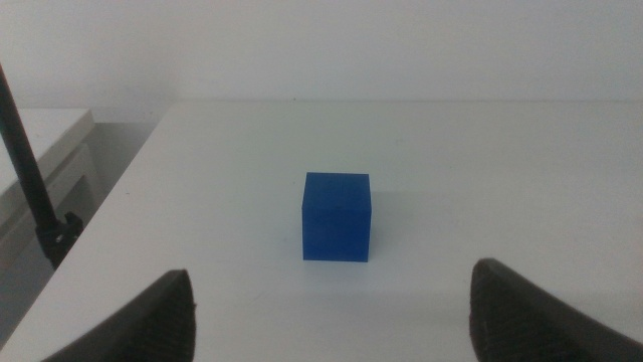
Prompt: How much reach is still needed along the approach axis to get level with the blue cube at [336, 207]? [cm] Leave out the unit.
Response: 19.4

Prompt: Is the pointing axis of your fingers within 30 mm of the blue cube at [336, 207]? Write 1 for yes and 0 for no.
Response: 0

